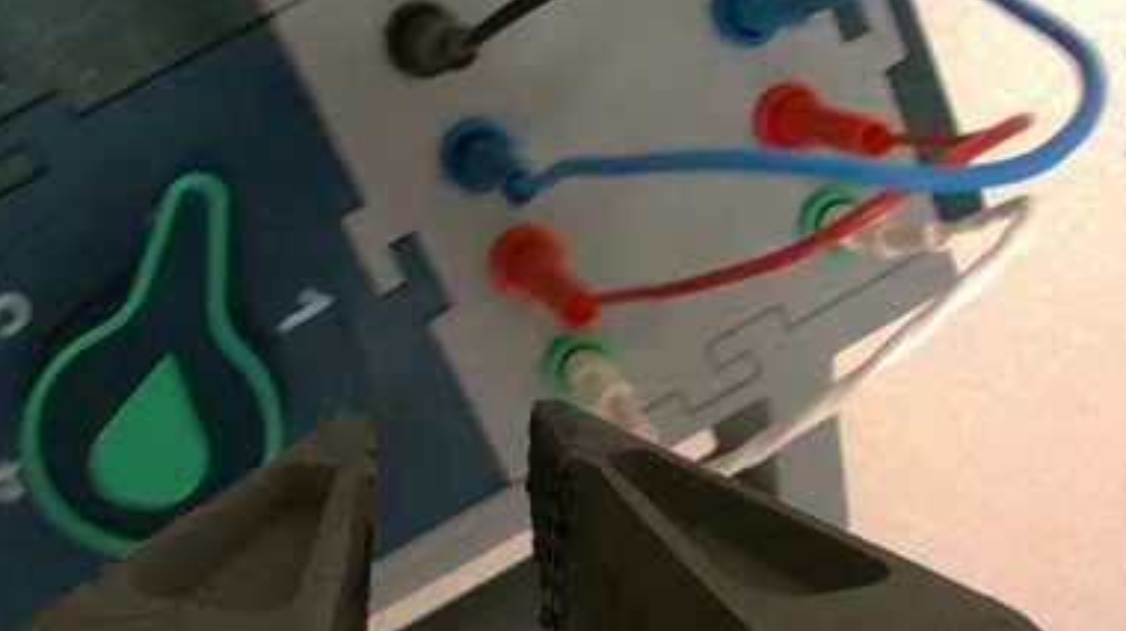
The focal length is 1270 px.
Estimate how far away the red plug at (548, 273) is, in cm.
22.4
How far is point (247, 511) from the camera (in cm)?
10.5
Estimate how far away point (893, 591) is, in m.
0.088
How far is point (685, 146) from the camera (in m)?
0.229
